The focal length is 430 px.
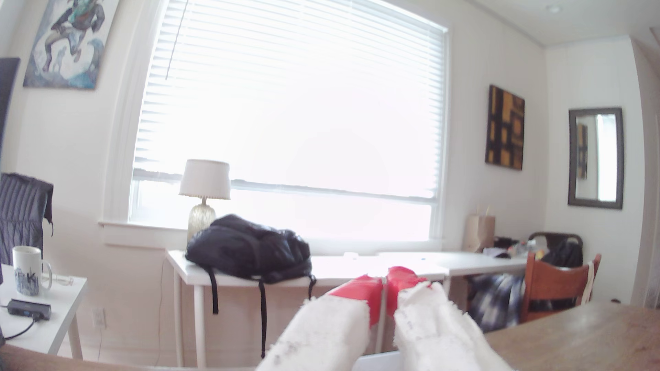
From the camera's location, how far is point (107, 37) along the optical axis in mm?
1338

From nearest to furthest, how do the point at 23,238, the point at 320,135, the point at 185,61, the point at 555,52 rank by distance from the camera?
the point at 23,238
the point at 185,61
the point at 320,135
the point at 555,52

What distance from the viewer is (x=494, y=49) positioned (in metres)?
2.468

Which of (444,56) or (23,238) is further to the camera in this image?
(444,56)

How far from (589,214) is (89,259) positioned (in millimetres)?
2971

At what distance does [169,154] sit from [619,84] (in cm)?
291.5

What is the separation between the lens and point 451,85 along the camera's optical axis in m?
2.227

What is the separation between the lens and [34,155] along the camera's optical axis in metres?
1.209

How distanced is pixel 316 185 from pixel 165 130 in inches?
26.62

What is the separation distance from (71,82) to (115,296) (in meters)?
0.879

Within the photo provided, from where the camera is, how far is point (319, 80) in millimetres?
1793

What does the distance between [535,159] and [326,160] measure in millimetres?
1648

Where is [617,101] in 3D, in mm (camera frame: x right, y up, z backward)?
(1973, 681, -2409)

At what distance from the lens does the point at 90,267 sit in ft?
4.415

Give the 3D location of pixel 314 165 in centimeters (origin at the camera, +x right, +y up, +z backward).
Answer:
(-13.7, 11.9, -178.6)

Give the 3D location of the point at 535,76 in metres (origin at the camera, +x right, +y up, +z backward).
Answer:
(1.384, 0.868, -2.732)

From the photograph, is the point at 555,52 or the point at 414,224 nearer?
the point at 414,224

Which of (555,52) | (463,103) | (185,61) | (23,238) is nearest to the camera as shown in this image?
(23,238)

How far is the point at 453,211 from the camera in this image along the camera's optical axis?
2.233 m

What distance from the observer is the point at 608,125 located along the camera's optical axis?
2465mm

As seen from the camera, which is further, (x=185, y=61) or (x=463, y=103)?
(x=463, y=103)

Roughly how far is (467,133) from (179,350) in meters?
1.853

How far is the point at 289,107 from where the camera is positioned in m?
1.723
